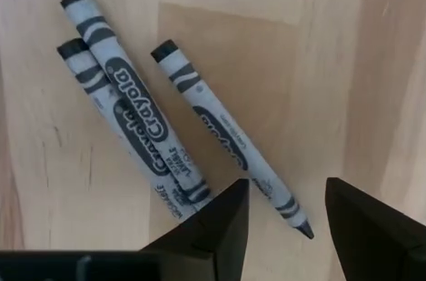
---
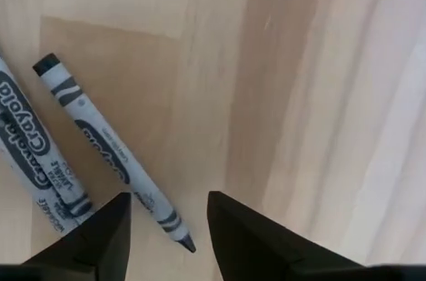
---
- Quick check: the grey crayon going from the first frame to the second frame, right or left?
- left
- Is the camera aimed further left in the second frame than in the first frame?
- no
